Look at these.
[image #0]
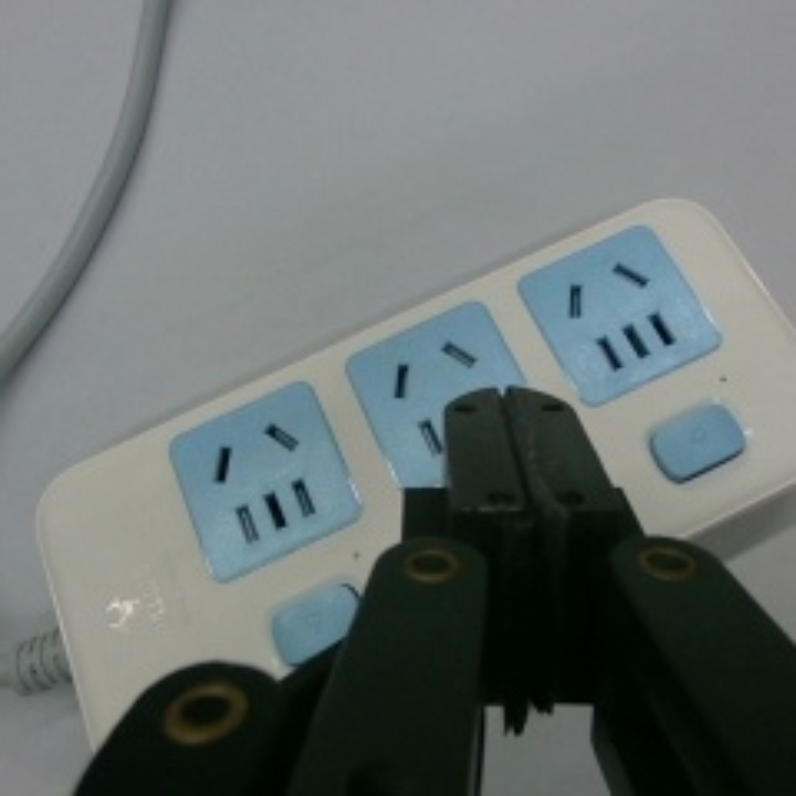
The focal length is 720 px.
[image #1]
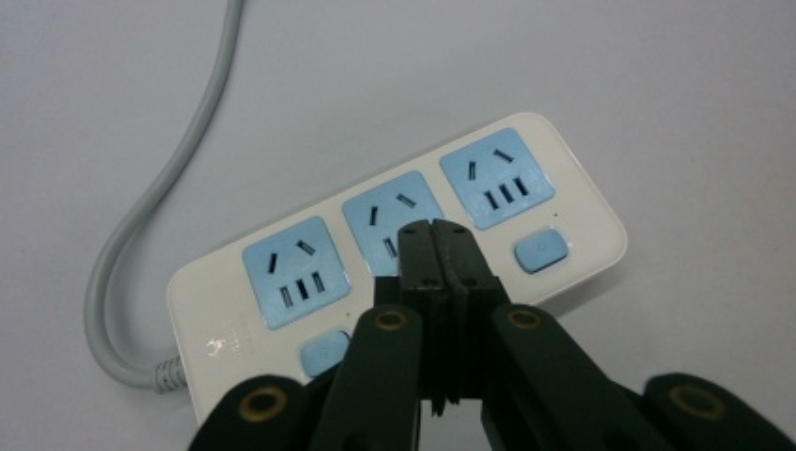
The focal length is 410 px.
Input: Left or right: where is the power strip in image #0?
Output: left
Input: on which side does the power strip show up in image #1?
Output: left
